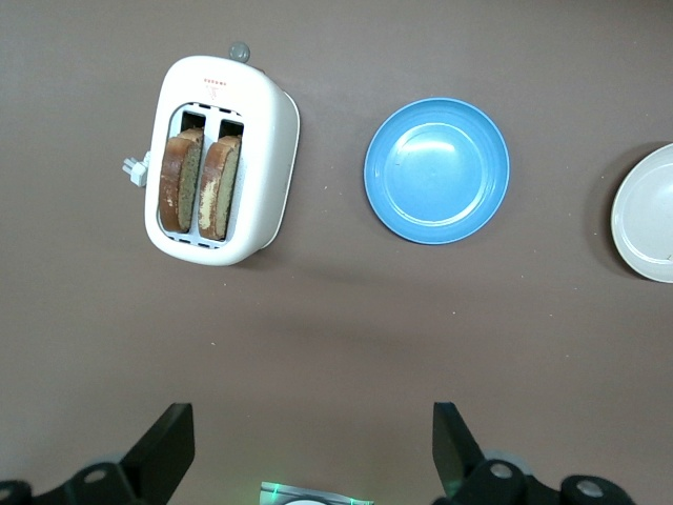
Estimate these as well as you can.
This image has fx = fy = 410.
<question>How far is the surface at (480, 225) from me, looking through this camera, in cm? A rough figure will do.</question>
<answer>Approximately 57 centimeters.</answer>
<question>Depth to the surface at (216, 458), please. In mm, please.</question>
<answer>Roughly 689 millimeters from the viewpoint.</answer>
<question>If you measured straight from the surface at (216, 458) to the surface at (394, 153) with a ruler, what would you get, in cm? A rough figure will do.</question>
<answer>That's roughly 58 centimeters.</answer>
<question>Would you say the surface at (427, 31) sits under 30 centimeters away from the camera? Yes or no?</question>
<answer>No</answer>
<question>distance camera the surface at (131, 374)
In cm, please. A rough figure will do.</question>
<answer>66 centimeters, roughly.</answer>
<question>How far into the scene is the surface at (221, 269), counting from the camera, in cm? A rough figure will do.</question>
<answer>62 centimeters or so.</answer>
